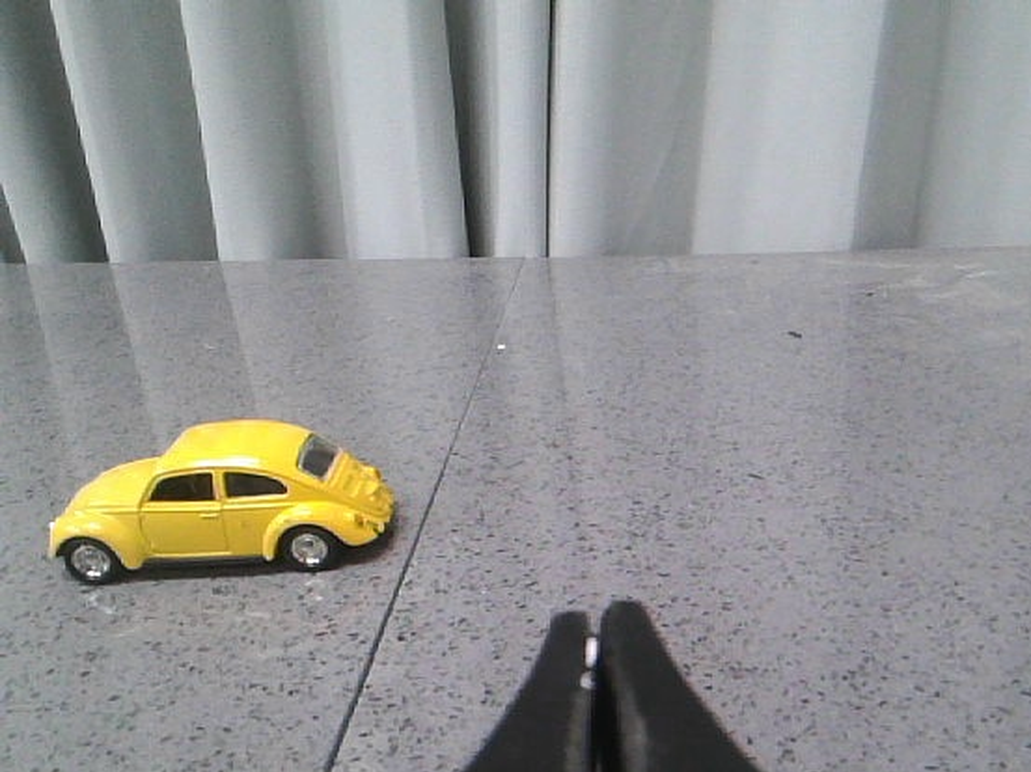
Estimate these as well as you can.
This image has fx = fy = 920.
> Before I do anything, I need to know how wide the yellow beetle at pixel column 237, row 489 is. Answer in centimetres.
4.8 cm
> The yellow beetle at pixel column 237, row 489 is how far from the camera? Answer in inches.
11.5 in
